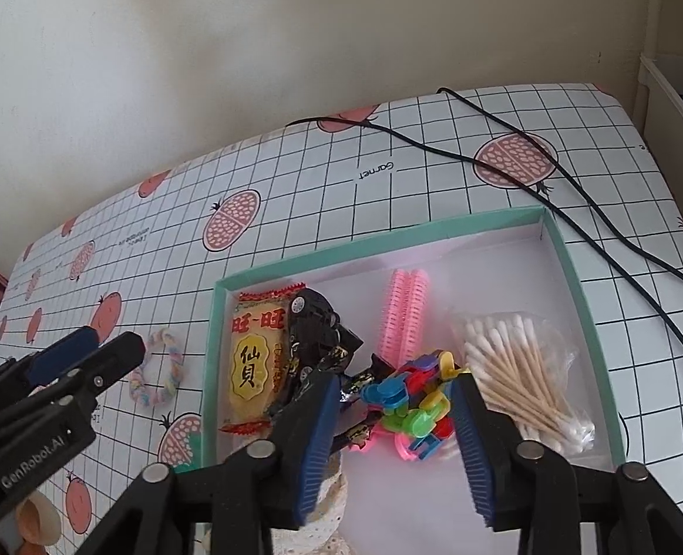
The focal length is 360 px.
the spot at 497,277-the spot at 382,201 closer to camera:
The spot at 497,277.
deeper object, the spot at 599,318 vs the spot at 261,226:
The spot at 261,226.
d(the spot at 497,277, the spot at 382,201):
11.0 cm.
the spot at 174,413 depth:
25.3 cm.
